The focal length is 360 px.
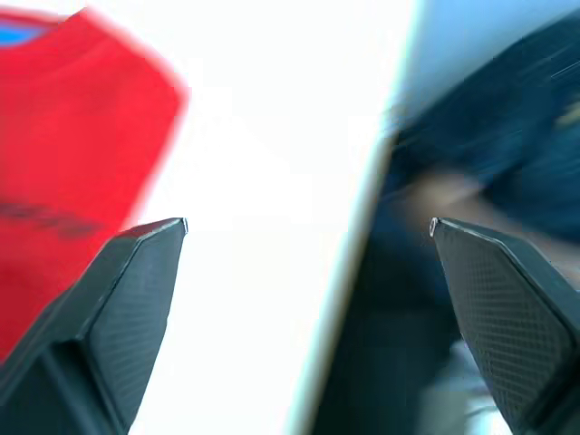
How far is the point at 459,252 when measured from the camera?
0.090 m

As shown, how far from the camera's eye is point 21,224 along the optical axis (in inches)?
4.67

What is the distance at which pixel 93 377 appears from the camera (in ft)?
0.187

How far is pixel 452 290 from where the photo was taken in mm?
95

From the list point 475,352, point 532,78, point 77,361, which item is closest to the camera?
point 77,361

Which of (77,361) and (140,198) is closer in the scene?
(77,361)

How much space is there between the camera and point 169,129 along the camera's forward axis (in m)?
0.187

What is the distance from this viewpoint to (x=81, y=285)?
0.207ft

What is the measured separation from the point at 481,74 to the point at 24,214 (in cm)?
65.5

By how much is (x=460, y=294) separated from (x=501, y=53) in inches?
24.89

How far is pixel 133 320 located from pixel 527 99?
61.2cm

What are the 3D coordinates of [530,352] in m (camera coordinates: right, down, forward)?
(0.043, 0.025, 0.063)

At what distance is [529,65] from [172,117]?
21.81 inches

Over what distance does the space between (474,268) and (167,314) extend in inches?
2.96

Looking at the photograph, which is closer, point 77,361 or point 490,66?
point 77,361

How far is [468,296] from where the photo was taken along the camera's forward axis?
84 mm

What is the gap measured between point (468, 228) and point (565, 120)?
54.9 cm

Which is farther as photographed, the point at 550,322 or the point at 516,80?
the point at 516,80

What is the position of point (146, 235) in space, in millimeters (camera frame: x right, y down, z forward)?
(-31, 4, 77)

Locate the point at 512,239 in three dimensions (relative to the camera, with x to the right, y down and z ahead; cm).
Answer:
(4.7, 0.5, 7.4)

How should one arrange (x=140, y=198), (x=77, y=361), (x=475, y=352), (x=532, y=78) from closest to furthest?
(x=77, y=361) < (x=475, y=352) < (x=140, y=198) < (x=532, y=78)

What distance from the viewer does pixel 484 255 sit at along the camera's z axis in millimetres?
77

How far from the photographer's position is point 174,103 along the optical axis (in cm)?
19.6
